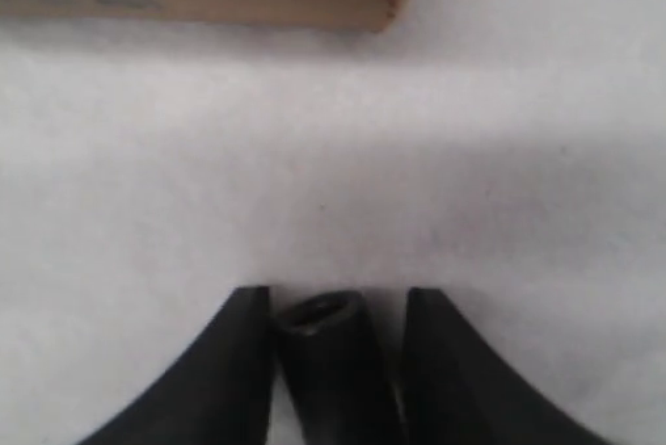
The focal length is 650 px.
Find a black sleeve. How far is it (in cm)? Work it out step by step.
Location: (340, 403)
Opposite edges: (298, 417), (392, 388)
Apparent span = sqrt((392 - 298)^2 + (417 - 388)^2) = 98 px
Physical span: about 1.6 cm
Depth = focal length * physical span / apparent span = 650 * 1.6 / 98 = 10.6 cm
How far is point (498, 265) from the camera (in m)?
0.124
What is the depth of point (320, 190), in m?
0.122
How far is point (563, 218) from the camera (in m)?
0.125
